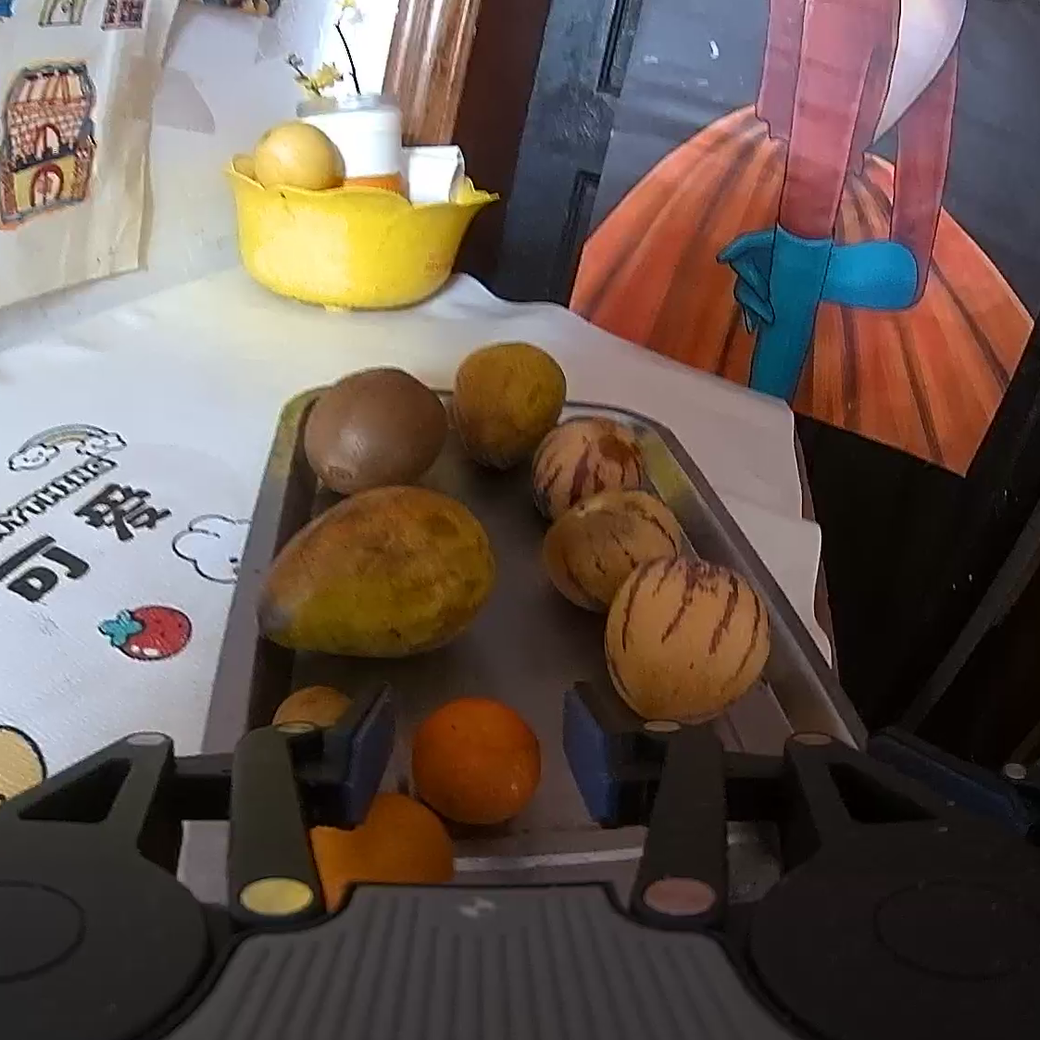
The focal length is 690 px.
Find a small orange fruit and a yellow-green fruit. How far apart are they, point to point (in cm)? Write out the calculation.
Small orange fruit: at (473, 756), depth ≈ 16.1 cm
Yellow-green fruit: at (391, 572), depth ≈ 18.7 cm
Offset across the image ≈ 4.9 cm
Depth offset = 18.7 - 16.1 = 2.6 cm
Distance = sqrt(offset across the image^2 + depth offset^2) = sqrt(4.9^2 + 2.6^2) = 5.5 cm
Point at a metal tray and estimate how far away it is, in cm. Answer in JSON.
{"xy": [530, 643], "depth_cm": 23.5}
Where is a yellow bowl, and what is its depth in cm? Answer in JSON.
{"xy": [356, 245], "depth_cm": 43.2}
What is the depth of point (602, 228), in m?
0.749
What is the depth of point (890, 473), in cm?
80.4
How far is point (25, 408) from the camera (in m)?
0.299
